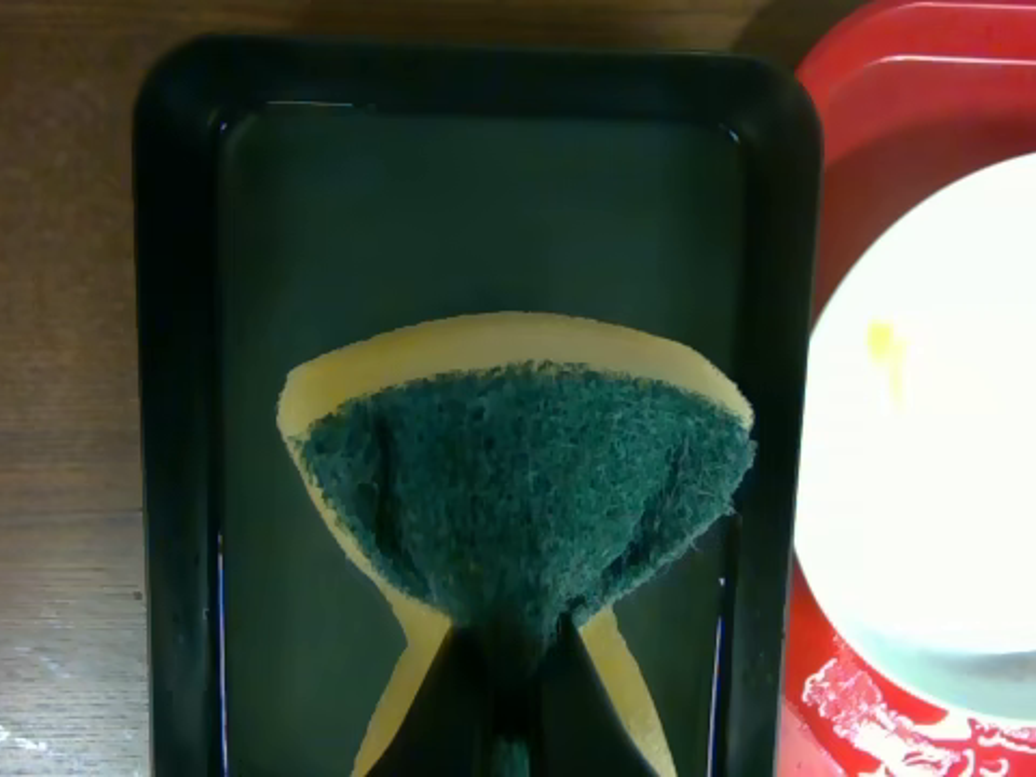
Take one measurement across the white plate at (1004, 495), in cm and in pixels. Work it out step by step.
True size ≈ 18.5 cm
Edges: (1002, 165), (1002, 719)
Apparent size = 719 − 165 = 554 px
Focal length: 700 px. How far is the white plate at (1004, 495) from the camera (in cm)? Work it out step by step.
Depth = focal length × true size ÷ apparent size = 700 × 18.5 ÷ 554 = 23.4 cm
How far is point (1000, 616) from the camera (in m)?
0.25
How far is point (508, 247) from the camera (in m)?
0.23
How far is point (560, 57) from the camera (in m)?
0.19
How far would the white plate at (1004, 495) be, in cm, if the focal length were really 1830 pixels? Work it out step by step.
Depth = focal length × true size ÷ apparent size = 1830 × 18.5 ÷ 554 = 61.1 cm
